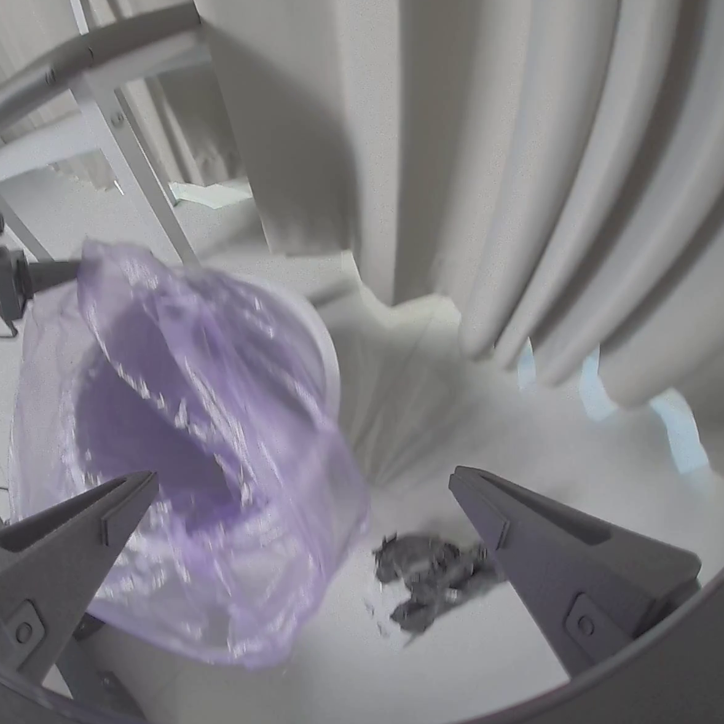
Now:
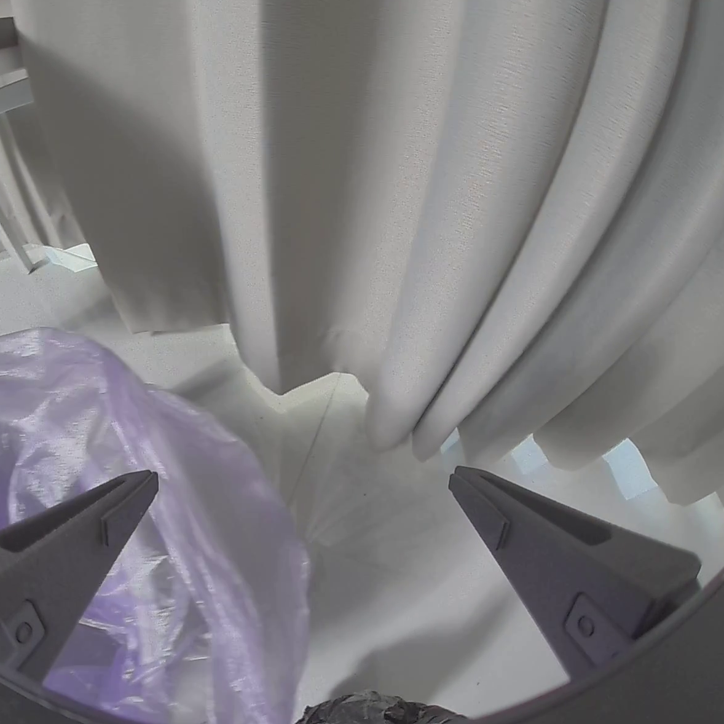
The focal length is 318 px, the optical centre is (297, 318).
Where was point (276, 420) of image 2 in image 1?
[384, 332]
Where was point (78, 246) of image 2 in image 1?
[218, 184]
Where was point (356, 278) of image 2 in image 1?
[459, 214]
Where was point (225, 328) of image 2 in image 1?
[349, 254]
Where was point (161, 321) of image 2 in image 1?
[297, 244]
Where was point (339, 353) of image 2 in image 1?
[440, 277]
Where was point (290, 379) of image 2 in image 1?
[401, 295]
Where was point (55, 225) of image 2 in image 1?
[198, 167]
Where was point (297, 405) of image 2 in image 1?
[403, 319]
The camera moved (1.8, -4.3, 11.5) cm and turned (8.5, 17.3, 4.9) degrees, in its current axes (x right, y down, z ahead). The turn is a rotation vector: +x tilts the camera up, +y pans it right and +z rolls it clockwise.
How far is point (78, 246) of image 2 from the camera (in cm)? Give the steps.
In image 1: (218, 184)
Lens distortion: too large to triangulate
Estimated depth ≈ 60.9 cm
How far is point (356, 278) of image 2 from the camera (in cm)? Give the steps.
In image 1: (459, 214)
Lens distortion: too large to triangulate
Estimated depth ≈ 28.0 cm
